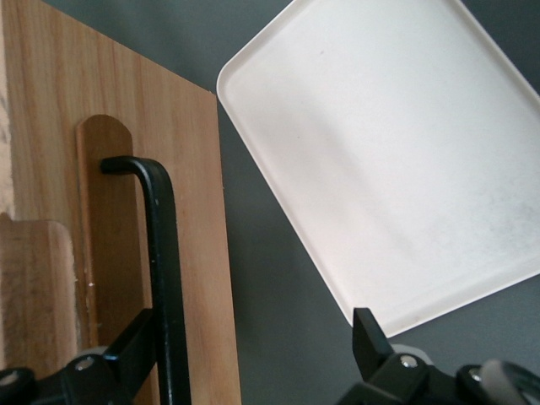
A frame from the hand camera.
| nearer of the point at [251, 344] and the point at [159, 253] | The point at [159, 253]. |
| farther one between the point at [499, 137] and the point at [95, 296] | The point at [499, 137]. |
| the point at [159, 322] camera range | 5 inches. |
| the point at [40, 62] camera depth | 5 inches. |
| viewer distance to the point at [245, 99] | 17 inches. |
| true distance the point at [40, 62] to the point at [95, 296] | 4 inches. |
